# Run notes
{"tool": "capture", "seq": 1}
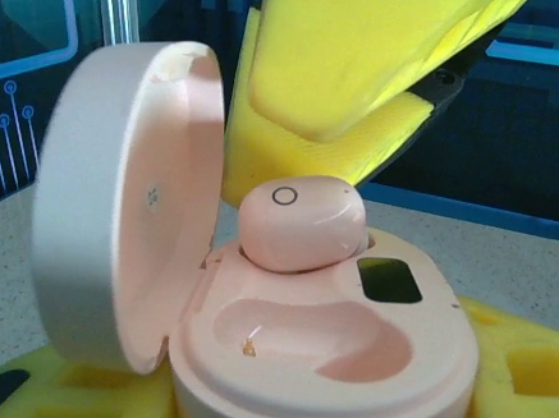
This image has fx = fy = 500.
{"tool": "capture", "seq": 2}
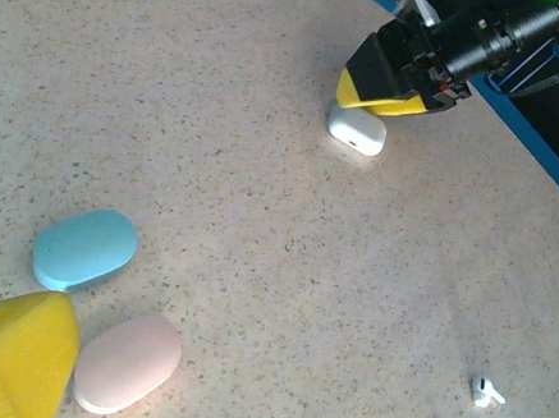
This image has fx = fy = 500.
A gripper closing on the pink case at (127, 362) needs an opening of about 4 centimeters.
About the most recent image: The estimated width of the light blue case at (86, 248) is 4 centimeters.
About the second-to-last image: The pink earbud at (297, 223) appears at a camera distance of 8 centimeters.
